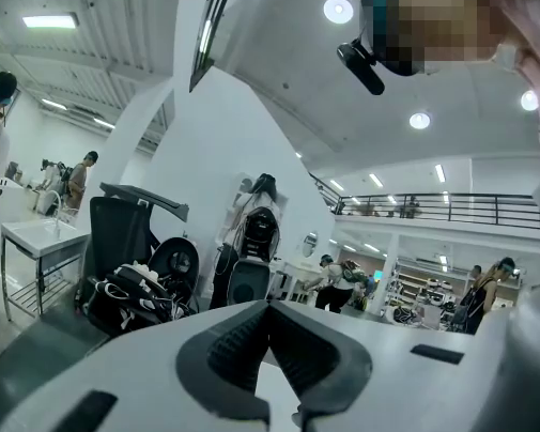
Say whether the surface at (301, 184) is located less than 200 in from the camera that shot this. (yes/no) Yes
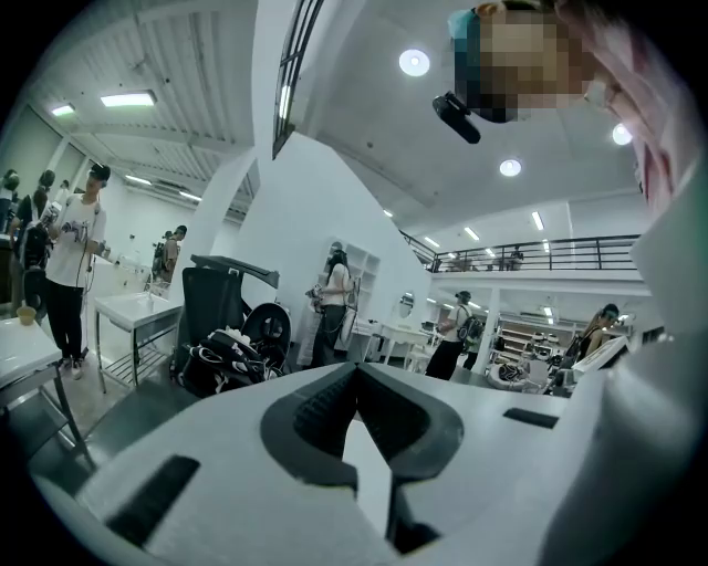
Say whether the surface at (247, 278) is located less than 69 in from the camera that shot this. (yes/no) Yes
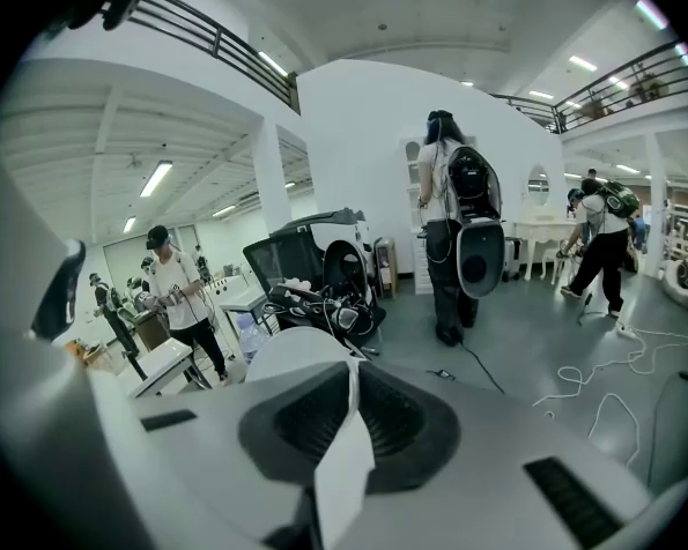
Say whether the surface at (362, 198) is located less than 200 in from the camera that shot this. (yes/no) Yes
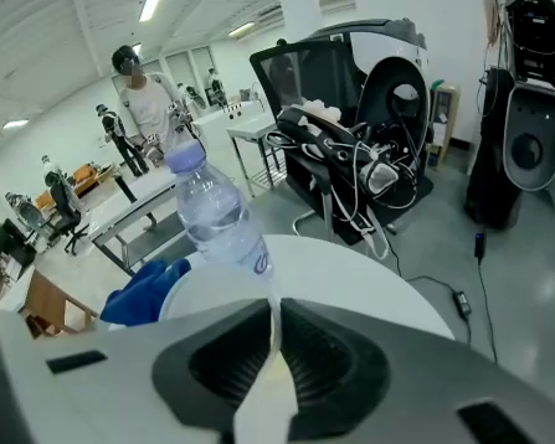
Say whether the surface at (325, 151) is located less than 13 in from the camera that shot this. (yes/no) No
